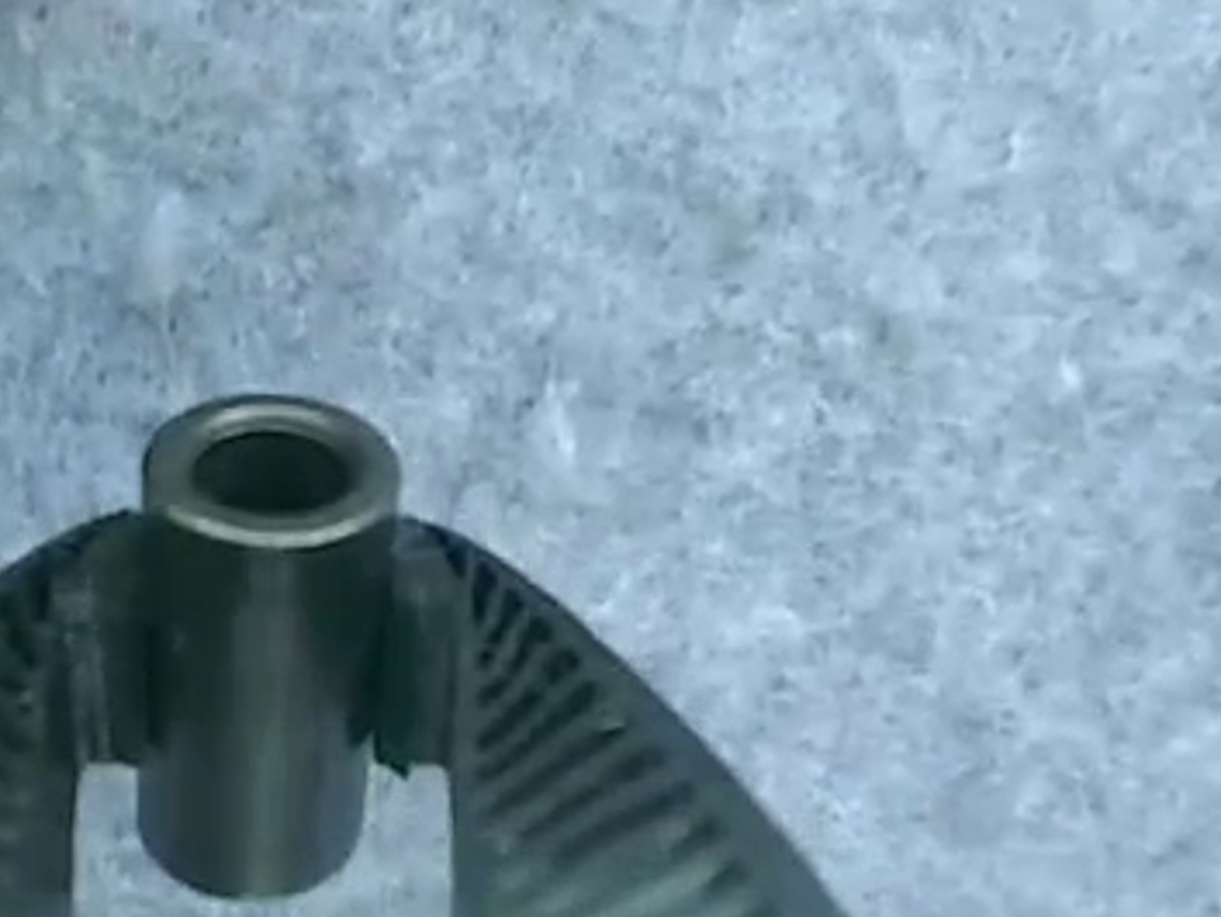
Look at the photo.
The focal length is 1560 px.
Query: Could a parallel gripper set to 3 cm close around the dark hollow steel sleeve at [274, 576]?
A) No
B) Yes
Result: B
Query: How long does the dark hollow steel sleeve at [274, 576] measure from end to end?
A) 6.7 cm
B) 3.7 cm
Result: B
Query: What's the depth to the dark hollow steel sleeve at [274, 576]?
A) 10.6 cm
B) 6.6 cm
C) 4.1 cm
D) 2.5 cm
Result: A
